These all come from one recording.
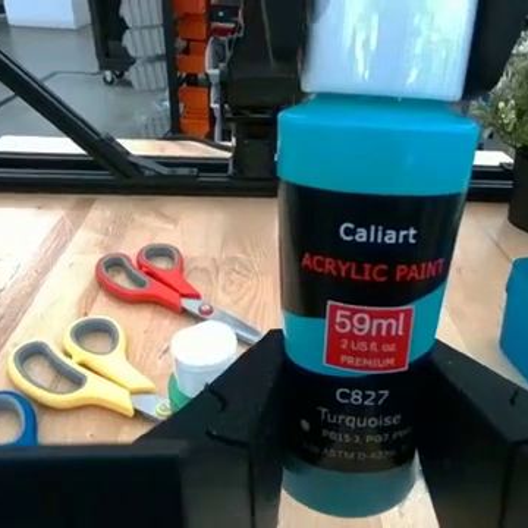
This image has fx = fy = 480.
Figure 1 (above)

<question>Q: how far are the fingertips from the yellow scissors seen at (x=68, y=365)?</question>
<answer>25.1 centimetres.</answer>
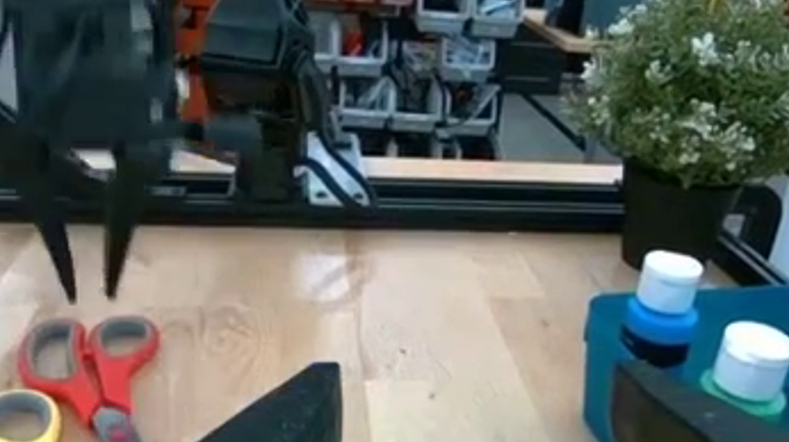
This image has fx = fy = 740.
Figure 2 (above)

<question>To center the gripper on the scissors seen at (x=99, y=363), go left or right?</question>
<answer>Left.</answer>
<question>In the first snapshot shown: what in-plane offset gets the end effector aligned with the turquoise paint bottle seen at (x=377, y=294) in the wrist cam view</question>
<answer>Right 0.2 centimetres, up 2.6 centimetres.</answer>
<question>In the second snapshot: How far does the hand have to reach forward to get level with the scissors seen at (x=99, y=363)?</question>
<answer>26.2 centimetres.</answer>
